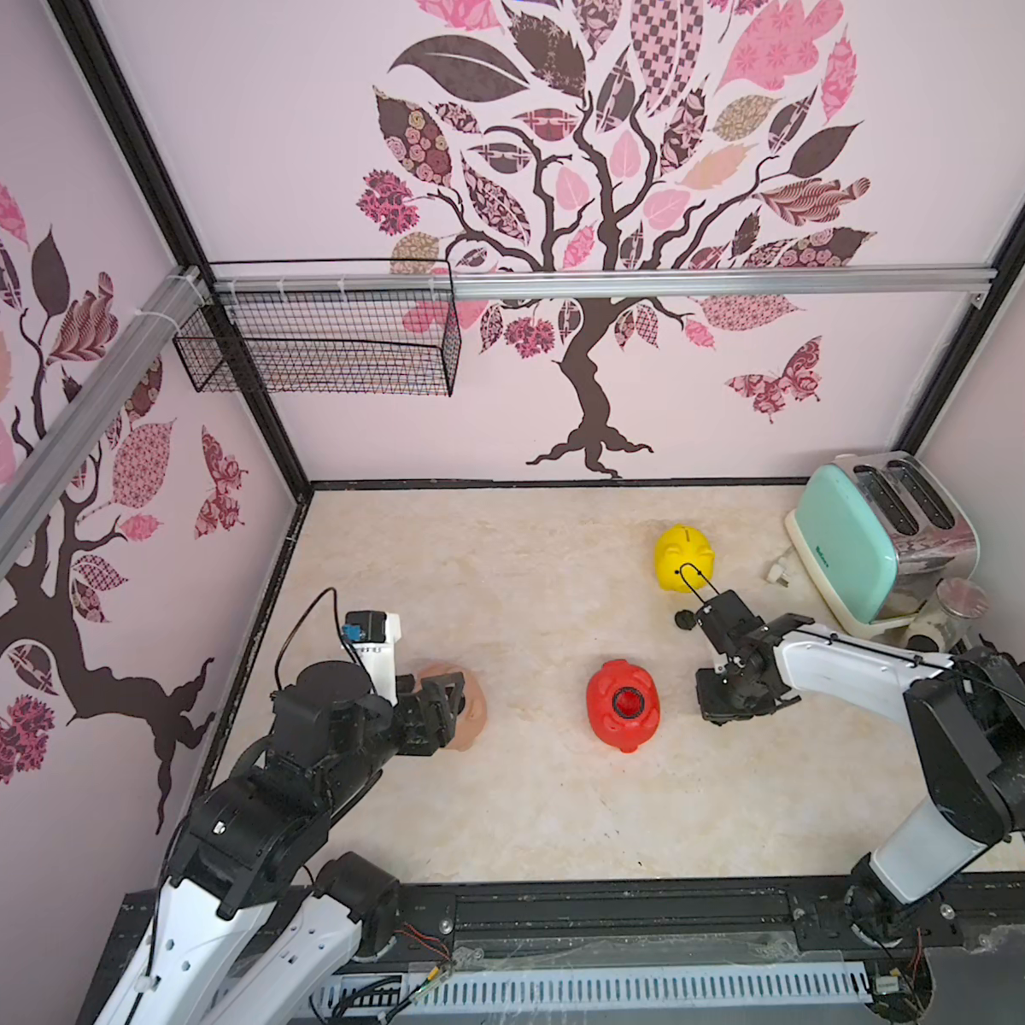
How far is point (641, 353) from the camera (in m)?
1.075
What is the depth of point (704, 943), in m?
0.740
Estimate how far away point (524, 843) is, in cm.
81.7
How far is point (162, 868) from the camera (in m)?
0.427
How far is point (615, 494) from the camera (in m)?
1.236
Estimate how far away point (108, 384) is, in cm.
72.0
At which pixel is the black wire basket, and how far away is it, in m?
(298, 329), 0.965 m
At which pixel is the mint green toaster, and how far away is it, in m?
(879, 538), 0.916 m
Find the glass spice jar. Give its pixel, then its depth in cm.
(945, 616), 88.4 cm
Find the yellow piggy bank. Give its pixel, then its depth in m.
(684, 557), 1.017 m
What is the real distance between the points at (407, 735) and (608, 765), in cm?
37.9
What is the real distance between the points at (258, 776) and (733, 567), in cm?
81.4
